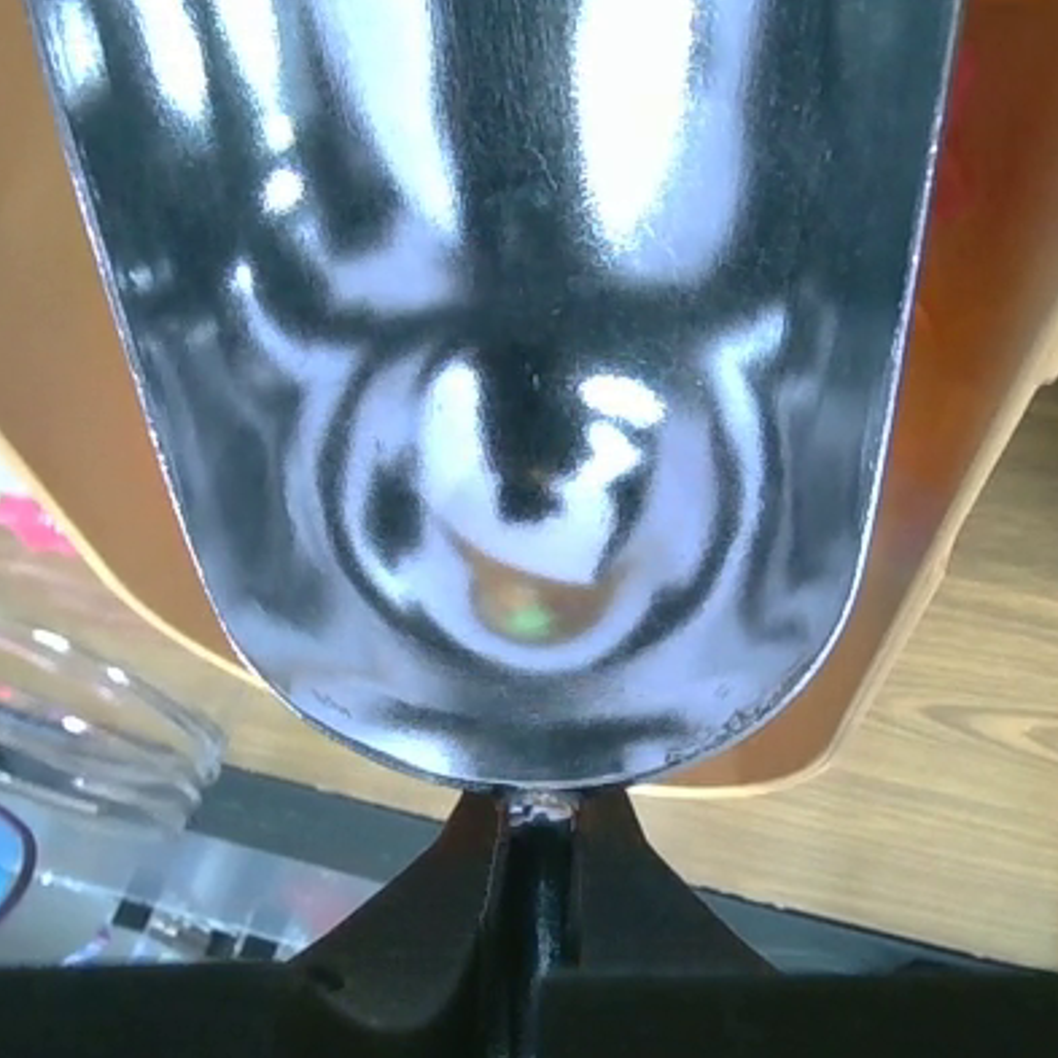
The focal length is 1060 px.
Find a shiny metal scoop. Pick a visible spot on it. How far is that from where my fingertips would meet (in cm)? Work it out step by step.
Where the fingertips would meet: at (556, 778), depth ~ 14.9 cm
Shiny metal scoop: at (512, 284), depth ~ 7.2 cm
Ahead = object depth - fingertip depth = 7.2 - 14.9 = -7.7 cm
Right of the fingertips ~ 0.0 cm
Down from the fingertips ~ -4.4 cm
Total distance = sqrt(ahead**2 + right**2 + down**2) = sqrt((-7.7)**2 + 0.0**2 + (-4.4)**2) = 8.9 cm
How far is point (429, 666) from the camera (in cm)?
9.3
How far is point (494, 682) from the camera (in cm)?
9.4
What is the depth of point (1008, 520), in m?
0.155
